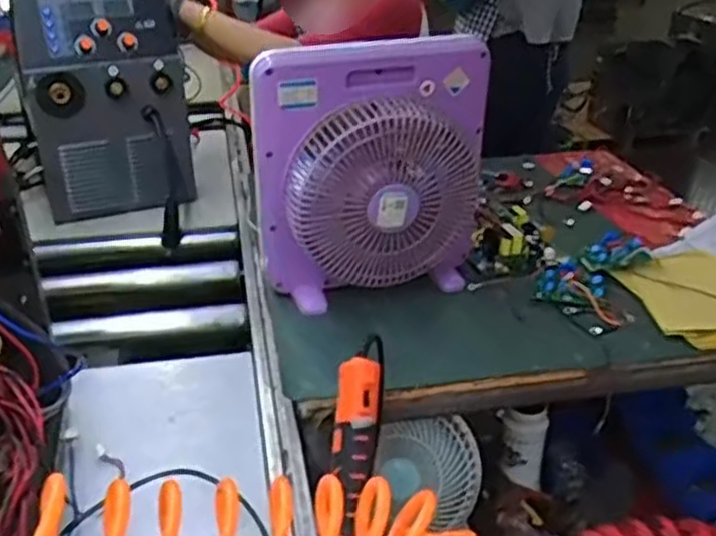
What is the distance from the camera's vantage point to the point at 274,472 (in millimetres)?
836

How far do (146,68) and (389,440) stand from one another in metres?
0.76

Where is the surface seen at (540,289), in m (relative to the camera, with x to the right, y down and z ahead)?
(0.257, 0.030, 1.071)

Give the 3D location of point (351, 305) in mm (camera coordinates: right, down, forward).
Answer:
(-8, 52, 1050)

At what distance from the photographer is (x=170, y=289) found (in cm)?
122.0

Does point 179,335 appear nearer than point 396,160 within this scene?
No

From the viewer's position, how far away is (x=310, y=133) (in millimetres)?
953

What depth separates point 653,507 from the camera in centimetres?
127.0

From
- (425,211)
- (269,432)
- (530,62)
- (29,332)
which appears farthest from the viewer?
(530,62)

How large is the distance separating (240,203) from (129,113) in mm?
249

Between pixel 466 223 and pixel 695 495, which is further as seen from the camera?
pixel 695 495

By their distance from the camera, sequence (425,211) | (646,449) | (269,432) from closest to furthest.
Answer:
1. (269,432)
2. (425,211)
3. (646,449)

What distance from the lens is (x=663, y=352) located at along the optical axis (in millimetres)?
978

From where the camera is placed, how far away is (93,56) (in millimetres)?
1262

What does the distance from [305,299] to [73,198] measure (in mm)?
537

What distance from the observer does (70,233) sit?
4.446 ft

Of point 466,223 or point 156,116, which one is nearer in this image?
point 466,223

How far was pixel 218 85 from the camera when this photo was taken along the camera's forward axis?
83.06 inches

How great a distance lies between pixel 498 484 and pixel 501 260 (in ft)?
1.32

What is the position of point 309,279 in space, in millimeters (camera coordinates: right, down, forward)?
(-67, 16, 1065)

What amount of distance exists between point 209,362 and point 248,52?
0.61m

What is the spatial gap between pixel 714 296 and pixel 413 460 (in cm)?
47.2

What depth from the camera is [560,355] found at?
982 millimetres
